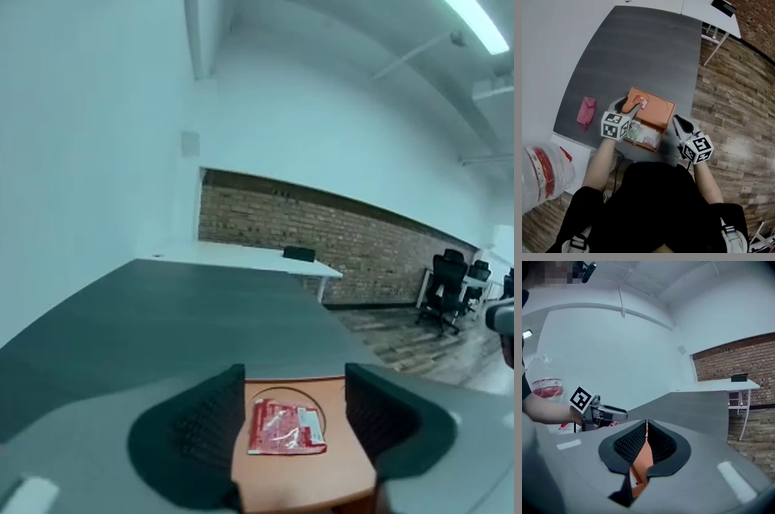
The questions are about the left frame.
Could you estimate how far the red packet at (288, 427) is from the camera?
about 0.14 m
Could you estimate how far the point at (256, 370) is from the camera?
about 0.31 m
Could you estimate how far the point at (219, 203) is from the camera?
about 1.78 m
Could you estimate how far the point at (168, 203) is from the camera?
about 1.34 m
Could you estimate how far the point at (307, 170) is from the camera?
about 1.71 m
